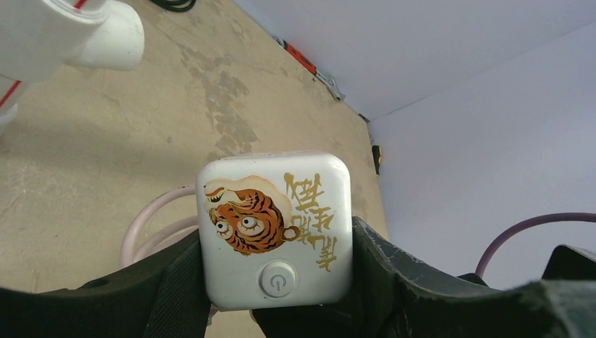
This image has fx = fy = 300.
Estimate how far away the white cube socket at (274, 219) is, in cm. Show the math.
Real size ≈ 5.4 cm
Opposite edges: (270, 153), (281, 306)
Apparent size = √((281 − 270)² + (306 − 153)²) = 153 px
Distance from the camera = focal length × real size / apparent size = 300 × 5.4 / 153 = 10.6 cm
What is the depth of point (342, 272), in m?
0.108
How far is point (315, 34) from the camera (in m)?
0.686
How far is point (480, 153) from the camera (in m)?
0.773
